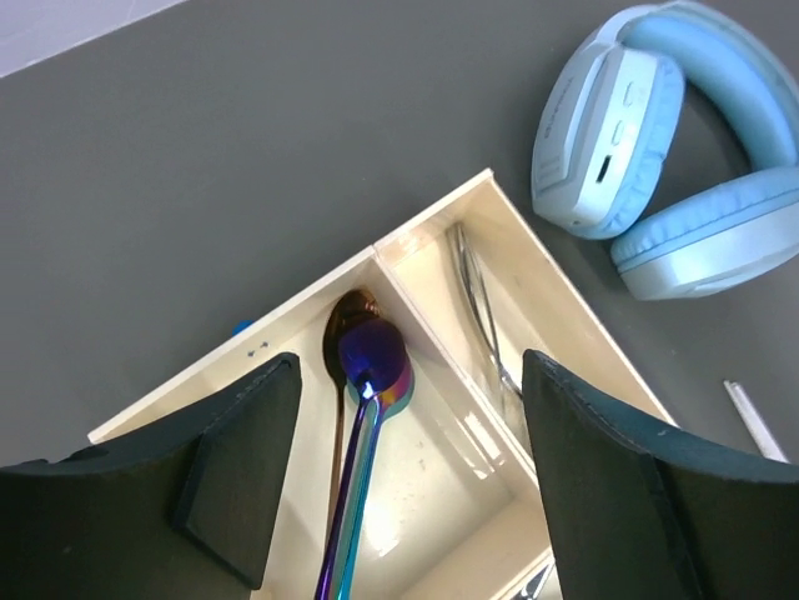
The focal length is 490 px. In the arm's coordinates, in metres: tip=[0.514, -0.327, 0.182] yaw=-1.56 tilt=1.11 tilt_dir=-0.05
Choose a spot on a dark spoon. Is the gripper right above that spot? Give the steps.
Dark spoon: at (343, 315)
Where the gripper would land: (383, 386)
Offset right in the image ≈ -0.022 m
Offset up in the image ≈ 0.040 m
Image right, in the arm's axes = (cos(yaw), sin(yaw)) = (cos(-1.56), sin(-1.56)) = (0.011, -1.000)
Image up, in the arm's axes = (-sin(yaw), cos(yaw)) = (1.000, 0.011)
Move = offset right * image right + offset up * image up = -0.022 * (0.011, -1.000) + 0.040 * (1.000, 0.011) = (0.040, 0.022) m
Target = tip + move = (0.514, -0.327) + (0.040, 0.022) = (0.554, -0.305) m
Length of the move = sqrt(0.040^2 + 0.022^2) = 0.046 m
Lined up (within 0.02 m)? 0.046 >= 0.02, so no
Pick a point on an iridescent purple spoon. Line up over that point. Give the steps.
Iridescent purple spoon: at (371, 356)
Where the gripper would land: (383, 386)
Offset right in the image ≈ -0.007 m
Offset up in the image ≈ 0.016 m
Image right, in the arm's axes = (cos(yaw), sin(yaw)) = (cos(-1.56), sin(-1.56)) = (0.011, -1.000)
Image up, in the arm's axes = (-sin(yaw), cos(yaw)) = (1.000, 0.011)
Move = offset right * image right + offset up * image up = -0.007 * (0.011, -1.000) + 0.016 * (1.000, 0.011) = (0.016, 0.007) m
Target = tip + move = (0.514, -0.327) + (0.016, 0.007) = (0.530, -0.320) m
Length of the move = sqrt(0.016^2 + 0.007^2) = 0.017 m
Lined up before the move (within 0.02 m)? 0.017 < 0.02, so yes
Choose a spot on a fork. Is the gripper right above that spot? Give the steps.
Fork: at (470, 278)
Where the gripper would land: (383, 386)
Offset right in the image ≈ 0.055 m
Offset up in the image ≈ 0.069 m
Image right, in the arm's axes = (cos(yaw), sin(yaw)) = (cos(-1.56), sin(-1.56)) = (0.011, -1.000)
Image up, in the arm's axes = (-sin(yaw), cos(yaw)) = (1.000, 0.011)
Move = offset right * image right + offset up * image up = 0.055 * (0.011, -1.000) + 0.069 * (1.000, 0.011) = (0.070, -0.054) m
Target = tip + move = (0.514, -0.327) + (0.070, -0.054) = (0.584, -0.381) m
Length of the move = sqrt(0.070^2 + (-0.054)^2) = 0.088 m
Lined up (within 0.02 m)? 0.088 >= 0.02, so no
